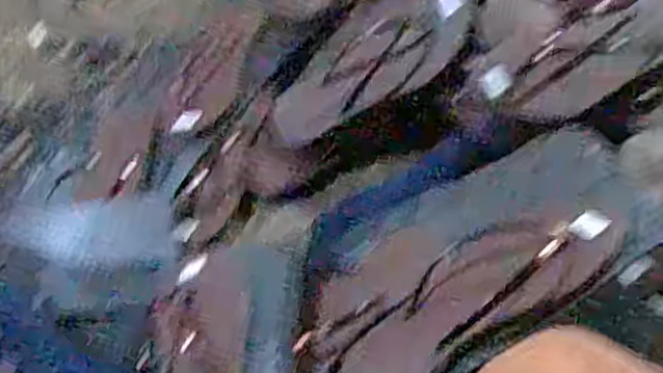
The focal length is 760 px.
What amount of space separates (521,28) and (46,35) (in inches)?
24.23

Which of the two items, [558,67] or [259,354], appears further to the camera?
[558,67]

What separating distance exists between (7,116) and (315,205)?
0.40 metres

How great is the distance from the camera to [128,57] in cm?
95.4

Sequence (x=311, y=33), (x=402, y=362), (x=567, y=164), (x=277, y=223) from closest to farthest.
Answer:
(x=402, y=362) → (x=567, y=164) → (x=277, y=223) → (x=311, y=33)

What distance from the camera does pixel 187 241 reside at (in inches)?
30.63

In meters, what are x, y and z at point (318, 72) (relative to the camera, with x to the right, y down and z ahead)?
(-0.015, -0.130, 0.871)

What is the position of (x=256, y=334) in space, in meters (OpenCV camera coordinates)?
(-0.064, 0.125, 0.632)

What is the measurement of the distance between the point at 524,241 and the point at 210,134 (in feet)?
1.24

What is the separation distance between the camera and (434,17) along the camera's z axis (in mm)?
781

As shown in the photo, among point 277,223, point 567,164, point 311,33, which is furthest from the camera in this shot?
point 311,33

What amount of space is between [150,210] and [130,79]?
8.37 inches

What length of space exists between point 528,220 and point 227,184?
1.100 ft

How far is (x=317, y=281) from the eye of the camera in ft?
2.13

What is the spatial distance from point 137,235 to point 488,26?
0.41m

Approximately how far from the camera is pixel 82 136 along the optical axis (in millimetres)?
867

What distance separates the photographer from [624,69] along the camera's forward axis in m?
0.73

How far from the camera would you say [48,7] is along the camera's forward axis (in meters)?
1.02

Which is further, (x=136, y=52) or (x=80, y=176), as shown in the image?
(x=136, y=52)

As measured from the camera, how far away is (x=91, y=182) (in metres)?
0.81

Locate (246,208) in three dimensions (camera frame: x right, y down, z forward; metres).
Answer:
(-0.091, 0.024, 0.806)

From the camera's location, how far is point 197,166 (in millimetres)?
815

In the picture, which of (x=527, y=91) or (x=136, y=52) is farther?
(x=136, y=52)
